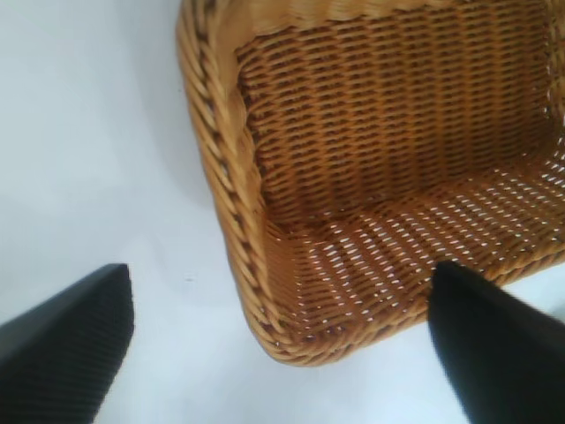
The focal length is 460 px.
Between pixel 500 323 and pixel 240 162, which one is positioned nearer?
pixel 500 323

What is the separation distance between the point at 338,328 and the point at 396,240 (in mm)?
76

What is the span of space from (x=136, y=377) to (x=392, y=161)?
221 millimetres

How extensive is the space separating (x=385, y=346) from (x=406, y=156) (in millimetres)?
162

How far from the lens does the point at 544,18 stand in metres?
0.30

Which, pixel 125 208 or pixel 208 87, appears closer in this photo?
pixel 208 87

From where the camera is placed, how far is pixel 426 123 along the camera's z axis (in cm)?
29.8

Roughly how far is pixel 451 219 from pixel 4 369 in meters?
0.27

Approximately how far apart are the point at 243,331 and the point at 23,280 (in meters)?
0.14

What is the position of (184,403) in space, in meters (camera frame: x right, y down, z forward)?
(-0.073, 0.143, 0.322)

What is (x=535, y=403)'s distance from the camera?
0.08 m

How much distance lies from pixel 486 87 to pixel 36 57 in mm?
268

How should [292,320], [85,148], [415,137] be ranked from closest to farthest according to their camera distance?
[292,320] < [85,148] < [415,137]

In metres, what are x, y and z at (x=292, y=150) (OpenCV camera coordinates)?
(0.003, -0.029, 0.270)

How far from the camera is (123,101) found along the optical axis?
0.25m

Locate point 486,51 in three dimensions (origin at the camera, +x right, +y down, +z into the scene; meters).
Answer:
(0.127, -0.095, 0.294)

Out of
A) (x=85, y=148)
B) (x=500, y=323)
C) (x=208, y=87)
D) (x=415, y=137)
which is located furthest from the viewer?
(x=415, y=137)

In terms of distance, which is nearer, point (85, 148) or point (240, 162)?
point (240, 162)

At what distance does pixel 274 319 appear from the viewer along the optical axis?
0.20 metres

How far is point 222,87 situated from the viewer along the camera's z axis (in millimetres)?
171

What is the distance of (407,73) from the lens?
11.06 inches

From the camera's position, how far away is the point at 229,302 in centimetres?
31.0

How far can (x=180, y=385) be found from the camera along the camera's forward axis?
317mm
